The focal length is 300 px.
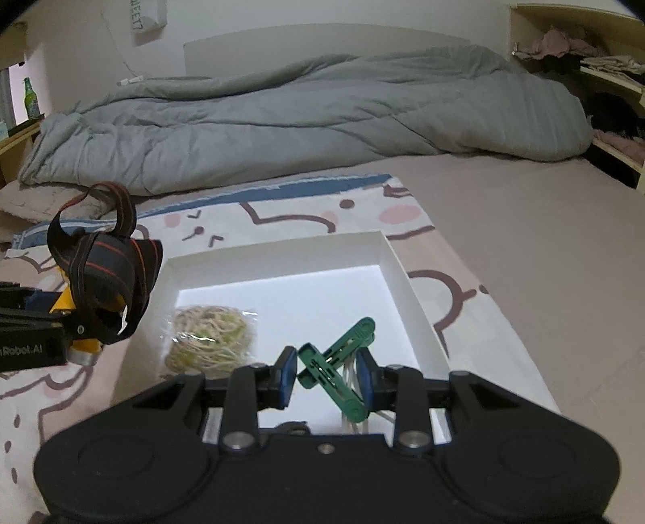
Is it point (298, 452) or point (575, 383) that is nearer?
point (298, 452)

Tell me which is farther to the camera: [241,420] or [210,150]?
[210,150]

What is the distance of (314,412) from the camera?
0.239 metres

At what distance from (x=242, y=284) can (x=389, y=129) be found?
526mm

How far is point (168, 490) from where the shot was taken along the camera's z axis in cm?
3.7

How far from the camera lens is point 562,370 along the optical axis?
24.4 cm

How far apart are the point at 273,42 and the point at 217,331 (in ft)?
3.636

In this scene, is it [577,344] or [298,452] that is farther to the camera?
[577,344]

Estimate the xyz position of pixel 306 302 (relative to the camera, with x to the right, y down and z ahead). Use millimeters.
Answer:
(-25, 24, 339)

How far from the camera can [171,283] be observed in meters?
0.343

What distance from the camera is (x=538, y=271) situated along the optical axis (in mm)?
364

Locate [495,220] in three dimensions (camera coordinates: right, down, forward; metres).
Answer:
(0.293, -0.106, 0.466)

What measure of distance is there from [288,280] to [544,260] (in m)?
0.384

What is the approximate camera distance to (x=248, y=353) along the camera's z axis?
0.273 meters

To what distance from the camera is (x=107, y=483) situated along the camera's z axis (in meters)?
0.034

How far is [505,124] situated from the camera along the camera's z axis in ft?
2.148

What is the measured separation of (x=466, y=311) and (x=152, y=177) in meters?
0.696

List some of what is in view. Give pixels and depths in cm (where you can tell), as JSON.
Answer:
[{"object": "green clothespin", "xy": [333, 376]}, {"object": "grey duvet", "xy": [302, 121], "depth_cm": 62.7}, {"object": "white tray", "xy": [416, 308], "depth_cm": 26.9}]
